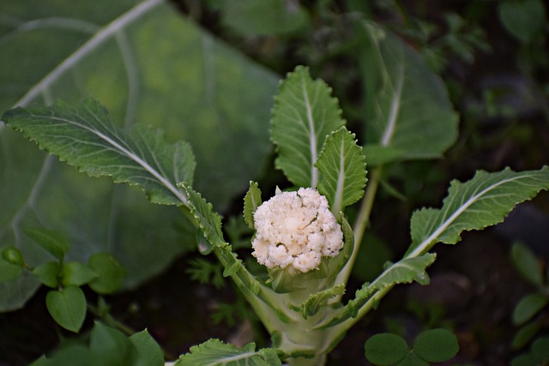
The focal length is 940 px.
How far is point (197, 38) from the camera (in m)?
0.68
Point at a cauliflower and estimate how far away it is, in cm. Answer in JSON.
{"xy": [296, 231], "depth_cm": 50.5}
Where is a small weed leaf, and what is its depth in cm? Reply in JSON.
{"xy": [436, 345], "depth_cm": 52.8}
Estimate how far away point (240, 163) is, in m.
0.66
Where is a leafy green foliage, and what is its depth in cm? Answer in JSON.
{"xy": [403, 100], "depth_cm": 65.9}
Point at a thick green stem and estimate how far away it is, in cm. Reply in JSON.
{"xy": [361, 223], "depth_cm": 59.4}
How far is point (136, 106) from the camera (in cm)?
65.1
